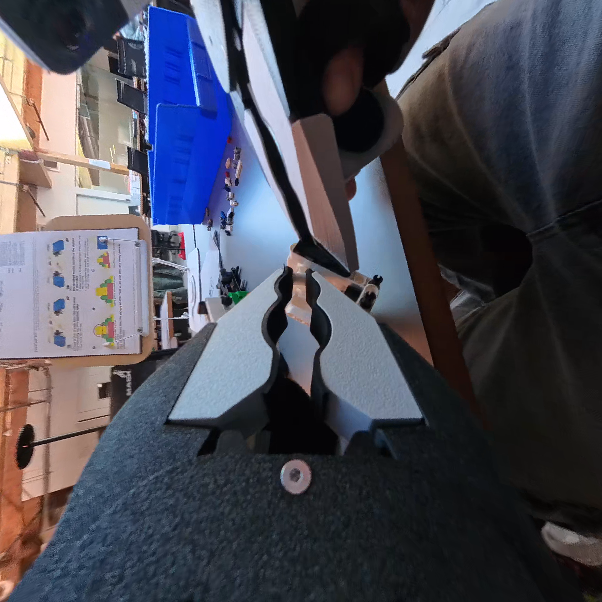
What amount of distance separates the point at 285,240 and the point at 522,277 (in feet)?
1.095

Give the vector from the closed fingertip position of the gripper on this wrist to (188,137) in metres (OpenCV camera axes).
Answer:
(-0.173, -0.238, 0.237)

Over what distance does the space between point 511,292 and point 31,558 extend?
8.430 metres

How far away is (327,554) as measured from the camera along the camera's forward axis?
40 millimetres

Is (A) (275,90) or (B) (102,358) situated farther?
(B) (102,358)

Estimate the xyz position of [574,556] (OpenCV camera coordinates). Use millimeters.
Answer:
(508, 475, 469)

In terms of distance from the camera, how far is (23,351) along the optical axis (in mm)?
562

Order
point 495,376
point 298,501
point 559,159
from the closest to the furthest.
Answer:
point 298,501 → point 559,159 → point 495,376

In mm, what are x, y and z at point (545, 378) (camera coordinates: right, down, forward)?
(209, 67, 216)

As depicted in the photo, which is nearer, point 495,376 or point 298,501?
point 298,501

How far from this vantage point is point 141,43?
305.5 cm

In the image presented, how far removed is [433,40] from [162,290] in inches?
147.96

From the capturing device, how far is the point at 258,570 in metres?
0.039

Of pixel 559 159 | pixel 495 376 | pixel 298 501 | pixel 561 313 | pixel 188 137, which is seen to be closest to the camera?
pixel 298 501

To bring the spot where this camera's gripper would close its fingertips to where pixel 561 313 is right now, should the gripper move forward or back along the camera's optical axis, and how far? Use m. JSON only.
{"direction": "forward", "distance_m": 0.054}

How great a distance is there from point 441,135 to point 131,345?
0.669 m

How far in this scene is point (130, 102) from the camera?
4132 millimetres

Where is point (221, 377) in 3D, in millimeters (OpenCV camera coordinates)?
(-23, 23, 75)

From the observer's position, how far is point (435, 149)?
295 mm

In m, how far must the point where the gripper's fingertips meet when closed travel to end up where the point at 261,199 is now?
0.200

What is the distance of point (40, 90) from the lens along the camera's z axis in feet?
16.207

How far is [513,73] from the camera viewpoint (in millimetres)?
212

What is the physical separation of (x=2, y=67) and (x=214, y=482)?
26.567 ft

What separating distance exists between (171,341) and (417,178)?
163.6cm

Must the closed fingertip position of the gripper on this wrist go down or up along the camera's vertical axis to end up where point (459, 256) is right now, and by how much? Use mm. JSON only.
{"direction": "up", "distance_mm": 63}

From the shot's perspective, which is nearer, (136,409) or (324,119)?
(136,409)

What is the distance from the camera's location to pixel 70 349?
562 mm
